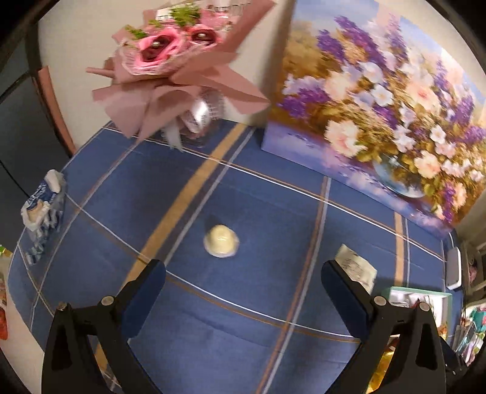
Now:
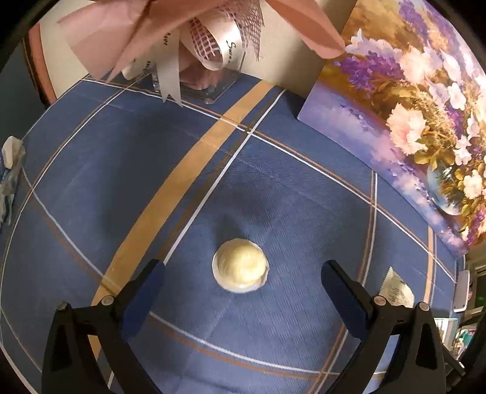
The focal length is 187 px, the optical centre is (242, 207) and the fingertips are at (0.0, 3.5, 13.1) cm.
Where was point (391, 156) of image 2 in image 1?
[337, 162]
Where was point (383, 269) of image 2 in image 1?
[335, 246]
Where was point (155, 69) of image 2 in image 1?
[163, 129]
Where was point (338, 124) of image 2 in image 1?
[291, 147]
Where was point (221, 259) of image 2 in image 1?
[208, 237]
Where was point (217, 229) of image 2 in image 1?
[206, 222]
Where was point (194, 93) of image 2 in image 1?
[190, 141]
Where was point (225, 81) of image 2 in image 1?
[210, 131]
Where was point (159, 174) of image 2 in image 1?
[171, 195]
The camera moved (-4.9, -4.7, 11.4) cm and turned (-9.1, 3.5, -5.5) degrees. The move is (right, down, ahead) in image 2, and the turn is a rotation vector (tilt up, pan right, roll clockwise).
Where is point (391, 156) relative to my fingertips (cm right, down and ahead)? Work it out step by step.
Same point in image 1: (337, 162)
Lens distortion: too large to triangulate
Depth ≈ 21.2 cm
Right of the camera ≈ 22.9 cm
Down from the camera ≈ -7.9 cm
Offset = (right, down, depth) - fingertips = (22.9, -7.9, 21.2) - (0.0, 3.5, 13.1) = (22.9, -11.4, 8.1) cm
Would the fingertips close on that exact spot? no
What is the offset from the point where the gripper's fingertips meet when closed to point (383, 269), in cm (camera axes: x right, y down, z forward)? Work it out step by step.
Same point in image 1: (335, 246)
Lens distortion: too large to triangulate
Depth ≈ 18.1 cm
Right of the camera ≈ 18.3 cm
Down from the camera ≈ 8.1 cm
Offset = (right, down, depth) - fingertips = (18.3, 8.1, 18.1) - (0.0, 3.5, 13.1) = (18.3, 4.6, 5.0) cm
Would the fingertips close on that exact spot? no
